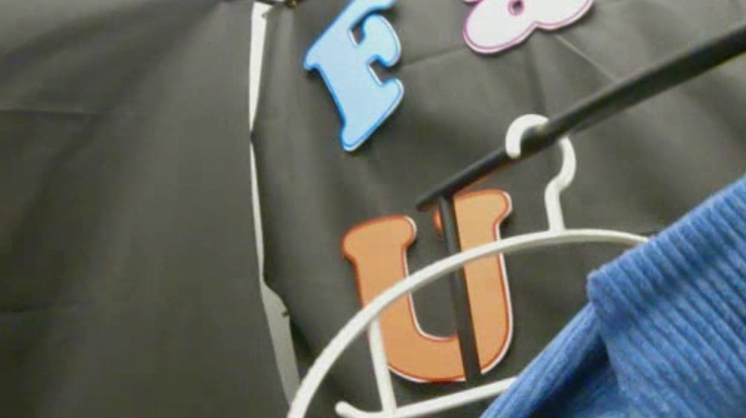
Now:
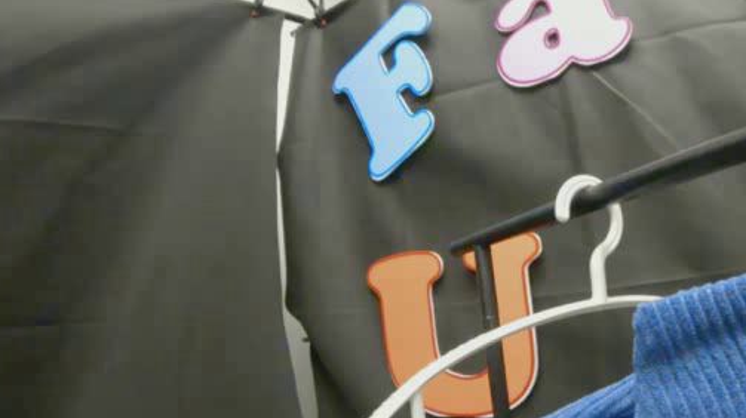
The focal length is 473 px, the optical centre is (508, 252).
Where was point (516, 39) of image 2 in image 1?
[482, 8]
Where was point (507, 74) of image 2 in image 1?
[473, 42]
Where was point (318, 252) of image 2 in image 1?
[293, 224]
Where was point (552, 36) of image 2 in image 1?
[516, 3]
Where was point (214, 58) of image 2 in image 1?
[187, 41]
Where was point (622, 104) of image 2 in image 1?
[585, 64]
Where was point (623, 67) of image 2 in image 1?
[586, 30]
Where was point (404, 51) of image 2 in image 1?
[372, 24]
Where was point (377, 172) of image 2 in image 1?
[349, 143]
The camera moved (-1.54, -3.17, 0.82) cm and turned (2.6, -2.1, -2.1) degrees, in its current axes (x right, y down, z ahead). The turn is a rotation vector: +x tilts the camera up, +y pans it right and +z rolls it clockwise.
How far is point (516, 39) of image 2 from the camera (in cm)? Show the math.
In image 1: (482, 8)
Lens distortion: too large to triangulate
Depth by eye ≈ 66.3 cm
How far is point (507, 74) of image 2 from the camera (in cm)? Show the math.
In image 1: (473, 42)
Lens distortion: too large to triangulate
Depth by eye ≈ 66.1 cm
